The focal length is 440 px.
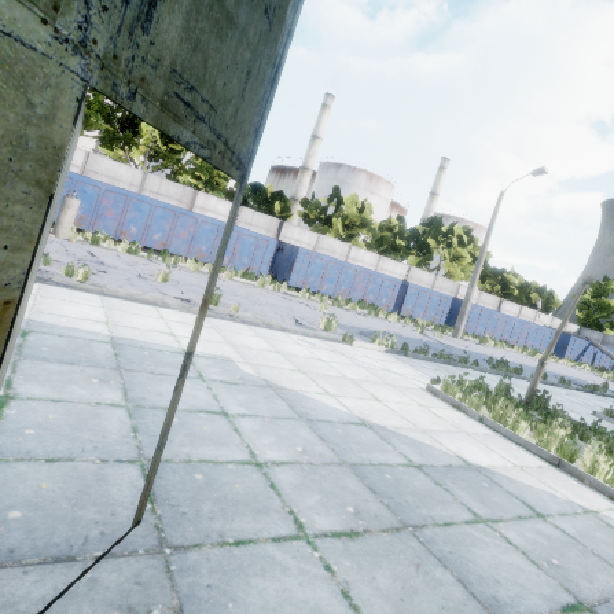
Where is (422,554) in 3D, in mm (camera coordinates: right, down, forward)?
(905, 1886, 3485)

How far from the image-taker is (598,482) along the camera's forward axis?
6.10m

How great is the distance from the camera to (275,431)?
16.2ft

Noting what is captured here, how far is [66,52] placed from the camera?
1164 millimetres

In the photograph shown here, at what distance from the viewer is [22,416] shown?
150 inches

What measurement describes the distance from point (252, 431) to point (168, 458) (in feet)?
3.63

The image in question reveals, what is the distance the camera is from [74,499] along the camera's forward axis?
9.94ft

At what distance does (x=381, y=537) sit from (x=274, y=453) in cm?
130

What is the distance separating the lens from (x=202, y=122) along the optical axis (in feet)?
6.21

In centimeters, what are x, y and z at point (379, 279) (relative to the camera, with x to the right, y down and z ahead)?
(432, -166, 2523)

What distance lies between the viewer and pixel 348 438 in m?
5.34

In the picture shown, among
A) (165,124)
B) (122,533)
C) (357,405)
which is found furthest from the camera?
(357,405)

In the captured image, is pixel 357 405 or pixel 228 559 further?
pixel 357 405

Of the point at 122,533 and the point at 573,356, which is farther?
the point at 573,356

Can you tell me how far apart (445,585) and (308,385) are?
13.2 ft

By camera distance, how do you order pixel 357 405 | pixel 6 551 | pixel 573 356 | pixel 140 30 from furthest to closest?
1. pixel 573 356
2. pixel 357 405
3. pixel 6 551
4. pixel 140 30

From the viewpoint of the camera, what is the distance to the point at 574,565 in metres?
3.96

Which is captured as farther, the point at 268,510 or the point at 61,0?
the point at 268,510

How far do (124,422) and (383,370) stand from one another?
21.9 feet

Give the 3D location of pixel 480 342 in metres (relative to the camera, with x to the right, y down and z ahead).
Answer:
(11.09, 2.21, 27.41)

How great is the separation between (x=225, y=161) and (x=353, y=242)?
3330 centimetres

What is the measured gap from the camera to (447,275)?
42087 millimetres

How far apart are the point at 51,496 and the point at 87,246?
14.1 m
